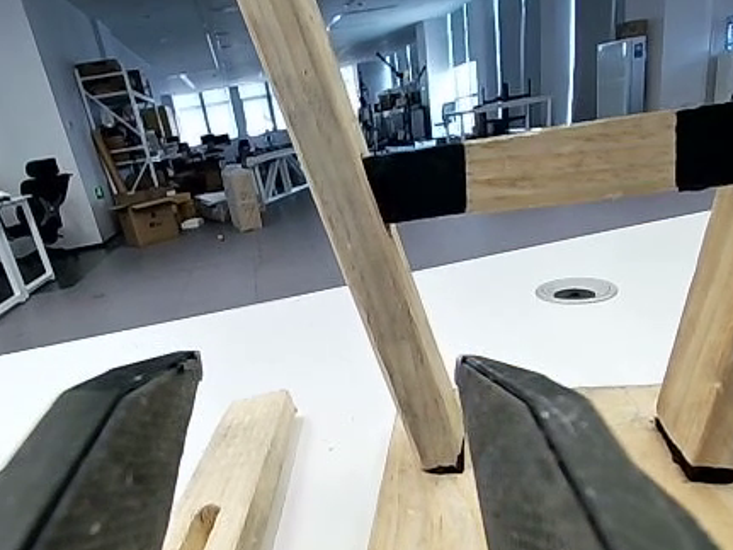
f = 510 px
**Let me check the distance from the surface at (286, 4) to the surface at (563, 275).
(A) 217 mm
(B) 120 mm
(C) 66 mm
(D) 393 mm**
(D) 393 mm

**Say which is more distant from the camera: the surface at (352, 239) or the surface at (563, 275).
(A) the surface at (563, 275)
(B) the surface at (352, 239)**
(A) the surface at (563, 275)

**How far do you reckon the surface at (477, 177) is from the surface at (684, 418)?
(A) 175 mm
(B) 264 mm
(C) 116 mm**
(C) 116 mm

